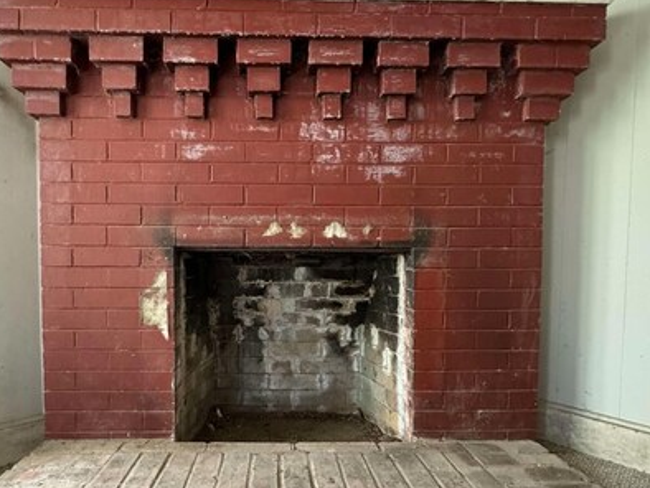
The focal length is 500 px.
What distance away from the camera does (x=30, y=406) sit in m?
2.15

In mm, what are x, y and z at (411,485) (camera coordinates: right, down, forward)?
(292, 827, 1674)

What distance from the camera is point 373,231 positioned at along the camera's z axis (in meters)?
2.14

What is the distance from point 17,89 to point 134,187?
0.68 m

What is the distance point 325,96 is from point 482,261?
97 centimetres

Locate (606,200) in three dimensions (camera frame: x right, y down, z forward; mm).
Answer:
(1246, -186, 2366)

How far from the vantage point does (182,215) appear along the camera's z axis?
80.7 inches

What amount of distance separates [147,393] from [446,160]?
1606 millimetres

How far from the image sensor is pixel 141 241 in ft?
6.67

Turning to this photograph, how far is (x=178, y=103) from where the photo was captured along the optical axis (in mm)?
2059

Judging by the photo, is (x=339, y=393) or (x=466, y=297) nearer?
(x=466, y=297)

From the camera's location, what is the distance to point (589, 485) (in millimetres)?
1746

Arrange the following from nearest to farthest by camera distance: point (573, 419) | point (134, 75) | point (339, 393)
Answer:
point (134, 75), point (573, 419), point (339, 393)

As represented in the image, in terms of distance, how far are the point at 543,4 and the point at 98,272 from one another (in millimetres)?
2088

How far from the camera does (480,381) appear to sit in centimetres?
220

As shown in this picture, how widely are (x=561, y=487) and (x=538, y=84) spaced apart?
5.07ft

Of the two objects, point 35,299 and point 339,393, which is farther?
point 339,393

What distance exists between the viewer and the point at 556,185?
2.49m

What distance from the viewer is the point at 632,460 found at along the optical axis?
7.28 ft

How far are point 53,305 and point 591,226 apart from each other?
2401 millimetres

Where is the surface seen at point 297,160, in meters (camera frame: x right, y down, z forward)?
(-0.12, -0.34, 2.12)

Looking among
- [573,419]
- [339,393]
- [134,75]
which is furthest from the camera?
[339,393]

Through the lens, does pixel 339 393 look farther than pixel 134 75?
Yes
